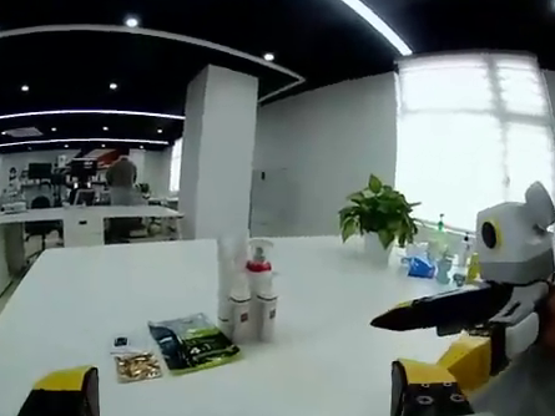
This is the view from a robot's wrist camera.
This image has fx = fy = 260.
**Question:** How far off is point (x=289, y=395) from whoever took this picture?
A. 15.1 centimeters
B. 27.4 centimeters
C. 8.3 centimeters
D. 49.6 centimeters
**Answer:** B.

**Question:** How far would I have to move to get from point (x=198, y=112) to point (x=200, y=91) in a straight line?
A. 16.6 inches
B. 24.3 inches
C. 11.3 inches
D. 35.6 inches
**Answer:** C.

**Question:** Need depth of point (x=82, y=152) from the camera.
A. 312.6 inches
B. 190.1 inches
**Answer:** B.

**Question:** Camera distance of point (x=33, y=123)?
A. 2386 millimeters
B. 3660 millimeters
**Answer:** B.

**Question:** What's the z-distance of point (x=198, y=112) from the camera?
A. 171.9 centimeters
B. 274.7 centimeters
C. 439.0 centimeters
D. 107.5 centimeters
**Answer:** B.

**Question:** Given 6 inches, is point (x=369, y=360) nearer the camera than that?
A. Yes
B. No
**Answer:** B.

